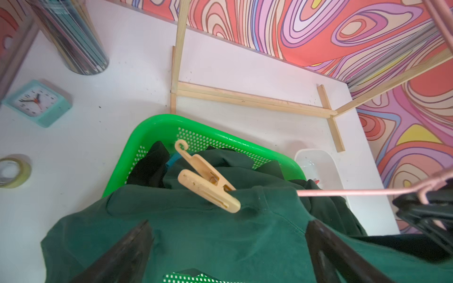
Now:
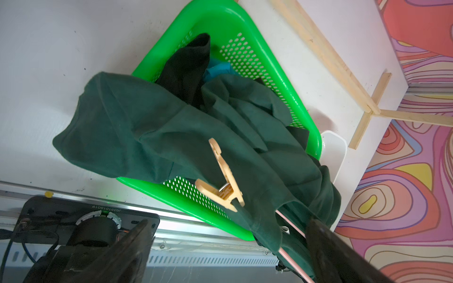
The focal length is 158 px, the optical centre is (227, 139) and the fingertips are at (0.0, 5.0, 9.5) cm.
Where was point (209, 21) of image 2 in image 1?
[154, 132]
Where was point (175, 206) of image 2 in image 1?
out of view
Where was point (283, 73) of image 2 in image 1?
[227, 133]
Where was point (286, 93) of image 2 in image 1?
[238, 144]
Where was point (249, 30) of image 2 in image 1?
[183, 122]
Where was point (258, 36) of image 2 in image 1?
[191, 122]
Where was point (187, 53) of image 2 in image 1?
[145, 161]
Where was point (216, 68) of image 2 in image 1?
[172, 159]
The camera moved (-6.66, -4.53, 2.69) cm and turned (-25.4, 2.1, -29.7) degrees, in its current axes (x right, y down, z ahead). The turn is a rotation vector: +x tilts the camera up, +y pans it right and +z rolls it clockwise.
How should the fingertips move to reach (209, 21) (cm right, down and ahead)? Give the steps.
In image 1: (154, 132)
Lens distortion: small
Without the rotation = (154, 132) rotated by (25.4, -2.1, 29.7) degrees = (168, 10)
Shift in x = 168 - 209 = -41 px
Pixels from centre = 168 - 227 = -59 px
Depth = (focal length * move right - pixels from centre * move ahead) / shift = (158 * (-6.66) - (-59) * 2.69) / (-41) = (-1052.28 - (-158.71)) / (-41) = -893.57 / (-41) = 21.8 cm
Right of the camera: about -2.4 cm
Down from the camera: about -15.3 cm
Offset = (right, down, depth) - fingertips = (-2.4, -15.3, 21.8) - (0.0, 5.0, 9.5) = (-2.4, -20.3, 12.3) cm
Between the fingers? no
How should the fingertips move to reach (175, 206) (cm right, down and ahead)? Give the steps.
In image 1: out of view, so can't triangulate
Depth by eye: about 23.5 cm
Right of the camera: about -7.8 cm
Down from the camera: about 9.4 cm
Offset = (right, down, depth) - fingertips = (-7.8, 9.4, 23.5) - (0.0, 5.0, 9.5) = (-7.8, 4.4, 14.0) cm
Between the fingers? no
